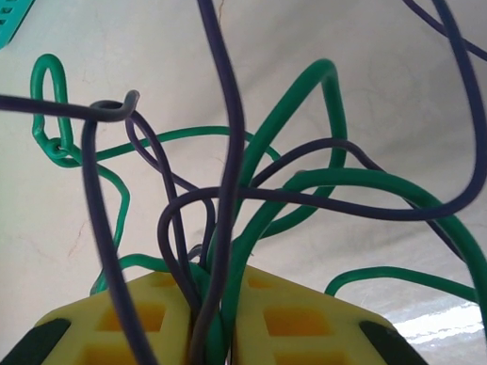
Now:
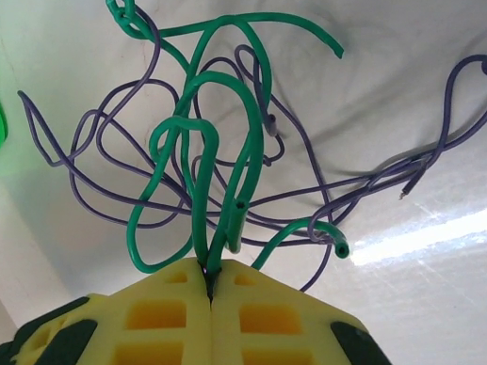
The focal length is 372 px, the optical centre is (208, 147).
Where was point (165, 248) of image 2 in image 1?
hidden
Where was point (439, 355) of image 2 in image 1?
out of view
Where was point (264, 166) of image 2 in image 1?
hidden
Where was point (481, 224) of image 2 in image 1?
hidden
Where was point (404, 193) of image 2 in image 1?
hidden
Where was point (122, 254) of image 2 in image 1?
hidden
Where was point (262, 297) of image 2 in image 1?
on the gripper
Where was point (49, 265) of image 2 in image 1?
out of view
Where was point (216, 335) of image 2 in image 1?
on the gripper
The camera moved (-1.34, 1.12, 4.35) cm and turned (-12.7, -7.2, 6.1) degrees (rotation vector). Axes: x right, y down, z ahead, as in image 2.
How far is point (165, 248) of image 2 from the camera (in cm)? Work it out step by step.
Same point in image 1: hidden, so can't triangulate
Depth ≈ 25.0 cm
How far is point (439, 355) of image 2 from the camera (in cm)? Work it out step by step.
Same point in image 1: out of view, so can't triangulate
Depth ≈ 14.8 cm
